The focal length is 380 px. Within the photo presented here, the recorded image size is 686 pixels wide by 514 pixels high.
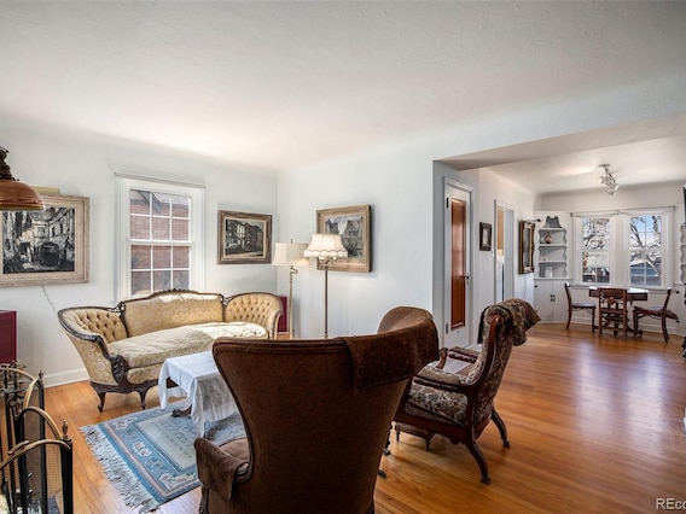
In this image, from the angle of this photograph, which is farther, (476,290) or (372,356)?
(476,290)

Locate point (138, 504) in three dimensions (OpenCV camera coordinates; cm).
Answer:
(-107, 130, 201)

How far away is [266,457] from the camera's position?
1.28 m

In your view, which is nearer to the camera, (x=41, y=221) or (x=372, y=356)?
(x=372, y=356)

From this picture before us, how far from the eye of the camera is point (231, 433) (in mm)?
2784

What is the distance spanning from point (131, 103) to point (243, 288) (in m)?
2.85

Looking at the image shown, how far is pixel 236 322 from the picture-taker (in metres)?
4.63

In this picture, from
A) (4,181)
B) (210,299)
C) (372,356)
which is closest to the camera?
(372,356)

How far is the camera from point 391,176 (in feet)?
14.5

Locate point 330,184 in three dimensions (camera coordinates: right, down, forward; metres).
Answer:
(-0.17, -0.97, 5.09)

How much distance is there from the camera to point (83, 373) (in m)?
4.03

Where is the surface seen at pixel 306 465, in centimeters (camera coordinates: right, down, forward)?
(-12, 70, 128)

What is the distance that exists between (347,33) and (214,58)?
88cm

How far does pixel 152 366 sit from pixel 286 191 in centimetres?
314

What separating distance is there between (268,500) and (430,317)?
0.88 meters

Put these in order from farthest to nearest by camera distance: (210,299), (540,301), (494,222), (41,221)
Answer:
(540,301) → (494,222) → (210,299) → (41,221)

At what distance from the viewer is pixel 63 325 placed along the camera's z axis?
3307 millimetres

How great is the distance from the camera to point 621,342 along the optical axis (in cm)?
552

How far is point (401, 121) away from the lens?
3565 mm

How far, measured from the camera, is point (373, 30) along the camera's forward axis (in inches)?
83.7

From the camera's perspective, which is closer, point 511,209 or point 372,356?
point 372,356

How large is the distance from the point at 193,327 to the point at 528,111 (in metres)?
3.94

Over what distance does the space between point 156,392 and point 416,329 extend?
10.7ft
